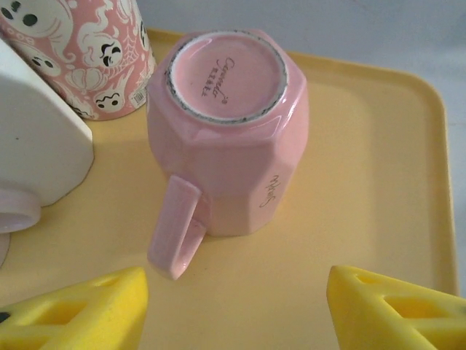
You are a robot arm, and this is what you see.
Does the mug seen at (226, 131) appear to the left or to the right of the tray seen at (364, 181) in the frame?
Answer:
Left
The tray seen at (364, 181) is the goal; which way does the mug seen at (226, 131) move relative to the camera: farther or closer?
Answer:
Farther
